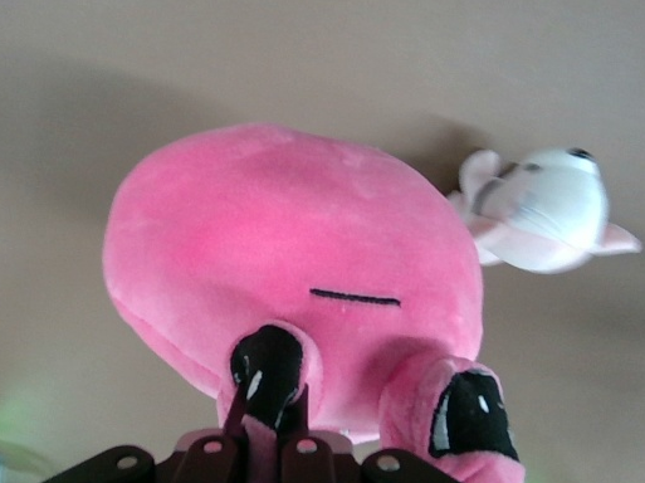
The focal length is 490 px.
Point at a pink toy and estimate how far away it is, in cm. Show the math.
Position in the image: (260, 242)
Endpoints: (105, 254), (481, 336)
Size in pixels = sqrt((481 - 105)^2 + (336 - 254)^2) = 385 px
Actual size ≈ 15.2 cm
Distance from the camera = focal length * actual size / size in pixels = 490 * 15.2 / 385 = 19.3 cm
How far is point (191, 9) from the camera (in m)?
0.461
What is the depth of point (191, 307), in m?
0.178
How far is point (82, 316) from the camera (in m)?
0.586
